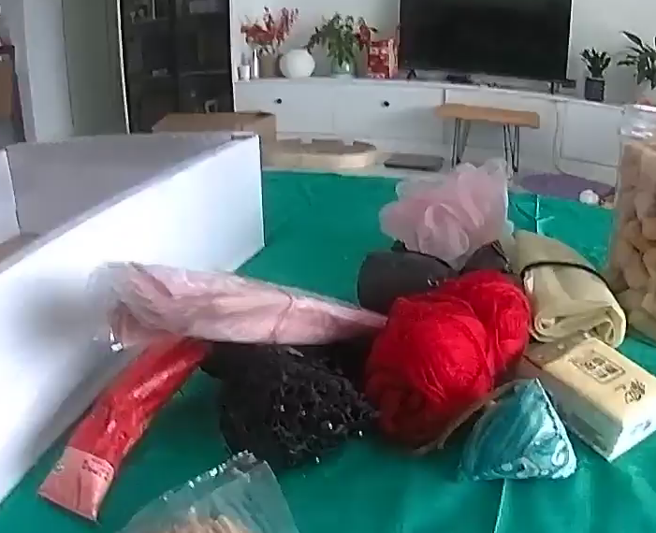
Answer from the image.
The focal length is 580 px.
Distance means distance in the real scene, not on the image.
point-to-point distance the spot at pixel 470,293–the spot at pixel 647,397: 4.1 in
depth at the spot at pixel 647,397: 9.7 in
the spot at pixel 339,325 distance from viewpoint: 10.8 in
nearer of the spot at pixel 359,85 and the spot at pixel 91,69: The spot at pixel 359,85
deeper of the spot at pixel 470,293 and the spot at pixel 512,38: The spot at pixel 512,38
depth reading for the spot at pixel 158,258: 13.6 in
Distance (the spot at pixel 158,258, the spot at pixel 359,85): 106.8 in
